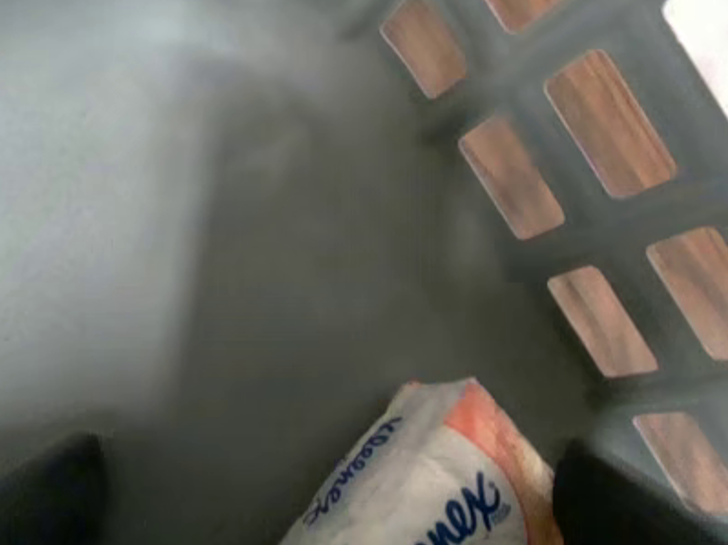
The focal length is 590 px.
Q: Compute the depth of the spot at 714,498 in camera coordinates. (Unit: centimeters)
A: 13.2
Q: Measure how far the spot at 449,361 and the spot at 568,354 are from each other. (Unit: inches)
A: 1.1
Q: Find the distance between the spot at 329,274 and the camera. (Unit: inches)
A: 4.9
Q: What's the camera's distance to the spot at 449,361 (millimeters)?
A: 133
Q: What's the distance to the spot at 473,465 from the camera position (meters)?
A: 0.099
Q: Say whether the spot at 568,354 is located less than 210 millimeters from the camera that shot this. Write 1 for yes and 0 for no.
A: 1
